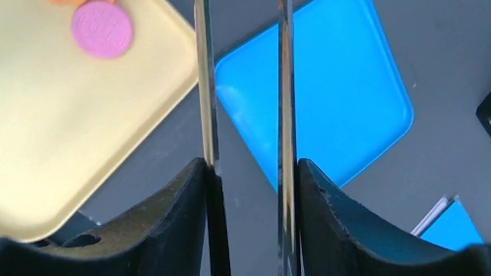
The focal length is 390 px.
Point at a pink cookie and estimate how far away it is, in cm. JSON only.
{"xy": [101, 25], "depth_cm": 29.6}
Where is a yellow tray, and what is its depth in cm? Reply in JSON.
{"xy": [47, 116], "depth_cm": 29.7}
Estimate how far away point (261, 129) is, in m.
0.374
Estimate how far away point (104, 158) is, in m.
0.320
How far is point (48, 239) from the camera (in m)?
0.318
